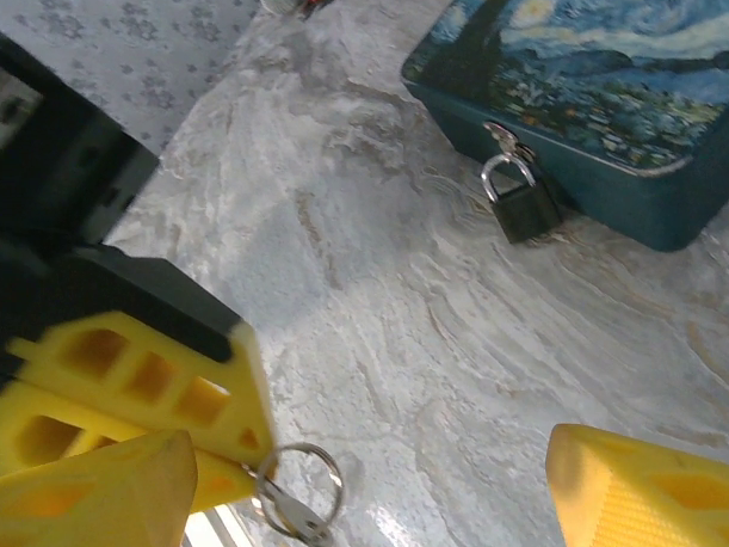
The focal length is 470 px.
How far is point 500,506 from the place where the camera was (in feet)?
0.735

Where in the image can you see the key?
(296, 498)

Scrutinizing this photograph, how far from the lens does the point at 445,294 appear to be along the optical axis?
11.39 inches

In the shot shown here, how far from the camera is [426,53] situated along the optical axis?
0.900 ft

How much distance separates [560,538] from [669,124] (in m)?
0.180

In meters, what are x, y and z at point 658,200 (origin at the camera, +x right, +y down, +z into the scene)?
(0.119, -0.030, 0.186)

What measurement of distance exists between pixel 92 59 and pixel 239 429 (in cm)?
63.3

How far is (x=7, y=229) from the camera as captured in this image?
9.7 cm

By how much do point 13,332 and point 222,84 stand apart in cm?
58.2

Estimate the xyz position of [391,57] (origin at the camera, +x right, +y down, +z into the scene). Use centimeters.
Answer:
(2.5, -19.4, 41.7)

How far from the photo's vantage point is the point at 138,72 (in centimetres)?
61.0

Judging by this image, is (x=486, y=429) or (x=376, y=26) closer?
(x=486, y=429)

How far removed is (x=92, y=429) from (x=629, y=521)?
95 mm

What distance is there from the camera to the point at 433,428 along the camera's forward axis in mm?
260

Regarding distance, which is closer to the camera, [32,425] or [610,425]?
[32,425]

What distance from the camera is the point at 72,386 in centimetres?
9.1

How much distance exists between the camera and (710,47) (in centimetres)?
17.8

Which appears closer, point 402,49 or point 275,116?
point 402,49
